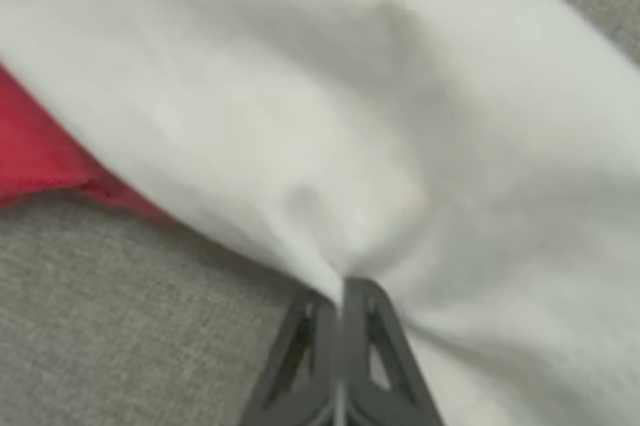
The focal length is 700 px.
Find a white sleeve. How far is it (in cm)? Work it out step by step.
Position in the image: (298, 51)
Edge pixels: (310, 283), (570, 8)
Span in the image = sqrt((570 - 310)^2 + (283 - 8)^2) = 378 px
Physical span ≈ 5.1 cm
Depth = focal length * physical span / span in the image = 700 * 5.1 / 378 = 9.4 cm
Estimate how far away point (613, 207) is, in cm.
8.4
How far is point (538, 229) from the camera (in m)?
0.09
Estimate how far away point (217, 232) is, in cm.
10.2
